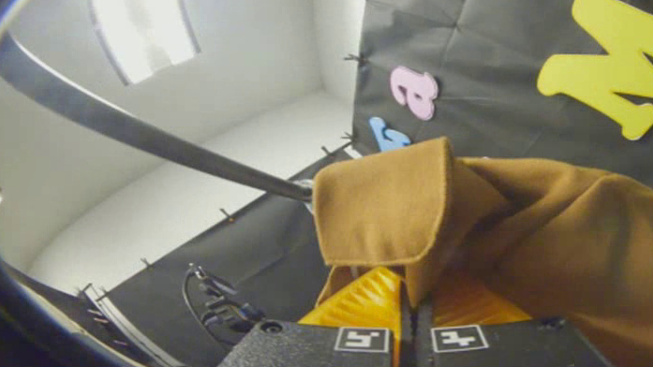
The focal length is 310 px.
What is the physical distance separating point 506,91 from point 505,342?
28.45 inches

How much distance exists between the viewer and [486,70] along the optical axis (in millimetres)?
598

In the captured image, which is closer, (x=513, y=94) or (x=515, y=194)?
(x=515, y=194)

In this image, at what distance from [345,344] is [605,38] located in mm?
624

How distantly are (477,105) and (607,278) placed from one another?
2.397 ft

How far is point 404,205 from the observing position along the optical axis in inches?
3.89

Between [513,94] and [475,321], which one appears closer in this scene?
[475,321]

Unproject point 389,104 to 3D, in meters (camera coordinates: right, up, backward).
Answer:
(0.216, 0.320, -1.005)

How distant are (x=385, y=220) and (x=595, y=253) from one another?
9.6 cm

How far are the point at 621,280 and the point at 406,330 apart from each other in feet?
0.331

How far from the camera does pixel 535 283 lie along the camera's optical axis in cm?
10.0

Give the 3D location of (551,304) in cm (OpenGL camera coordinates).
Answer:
(9.3, -6.6, -9.4)

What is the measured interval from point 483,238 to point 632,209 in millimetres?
80

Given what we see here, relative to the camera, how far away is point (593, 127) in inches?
16.77

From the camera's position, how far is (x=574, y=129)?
1.544ft

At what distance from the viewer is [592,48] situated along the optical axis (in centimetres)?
32.7

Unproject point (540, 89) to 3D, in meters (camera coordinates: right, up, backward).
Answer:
(0.457, 0.233, -0.494)

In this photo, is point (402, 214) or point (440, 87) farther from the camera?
point (440, 87)

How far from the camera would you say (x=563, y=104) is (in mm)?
466

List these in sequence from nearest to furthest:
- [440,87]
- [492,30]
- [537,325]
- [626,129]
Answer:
1. [537,325]
2. [626,129]
3. [492,30]
4. [440,87]

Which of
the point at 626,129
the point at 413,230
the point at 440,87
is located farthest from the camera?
the point at 440,87

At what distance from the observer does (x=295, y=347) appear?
0.238 ft

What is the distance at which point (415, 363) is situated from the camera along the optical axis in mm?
70
